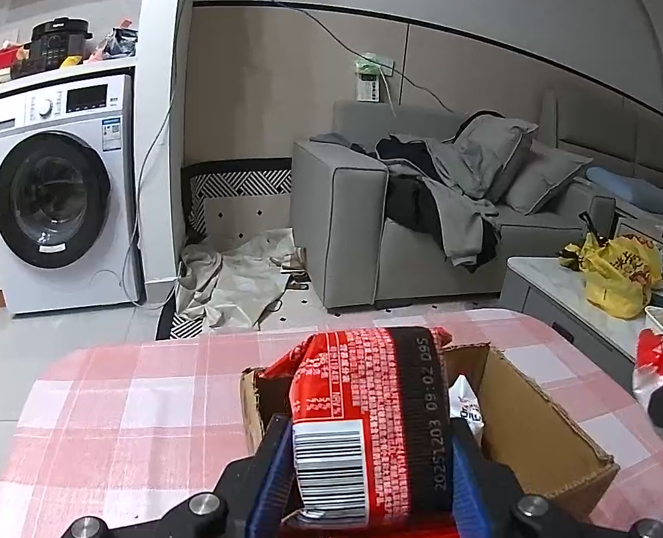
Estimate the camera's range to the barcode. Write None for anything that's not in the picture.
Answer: Around 9.8cm.
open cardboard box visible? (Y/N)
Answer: Y.
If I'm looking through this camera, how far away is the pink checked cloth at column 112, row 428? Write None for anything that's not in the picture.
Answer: Around 42.6cm.
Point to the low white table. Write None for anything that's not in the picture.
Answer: column 576, row 299
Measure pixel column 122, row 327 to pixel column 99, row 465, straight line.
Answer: Around 153.8cm.
